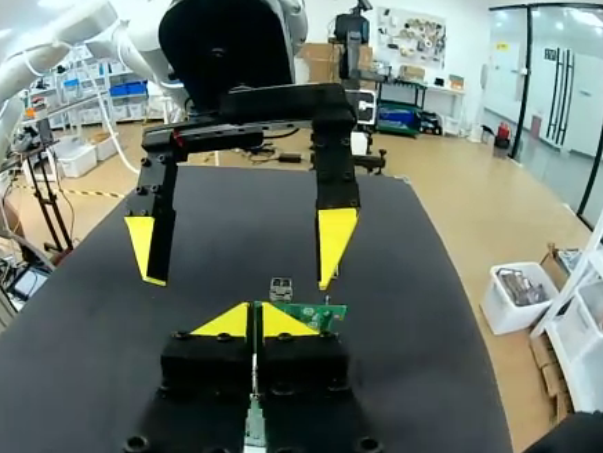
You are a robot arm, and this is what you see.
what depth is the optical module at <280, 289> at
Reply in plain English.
The optical module at <280, 289> appears at a camera distance of 7.7 inches.
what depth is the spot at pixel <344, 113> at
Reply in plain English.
The spot at pixel <344, 113> appears at a camera distance of 5.9 inches.
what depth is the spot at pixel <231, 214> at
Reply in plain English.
The spot at pixel <231, 214> appears at a camera distance of 21.8 inches.
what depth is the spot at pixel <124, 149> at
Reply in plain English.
The spot at pixel <124, 149> appears at a camera distance of 113.3 inches.
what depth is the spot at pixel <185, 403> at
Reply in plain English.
The spot at pixel <185, 403> appears at a camera distance of 2.4 inches.
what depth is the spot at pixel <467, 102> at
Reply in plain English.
The spot at pixel <467, 102> appears at a camera distance of 144.0 inches.
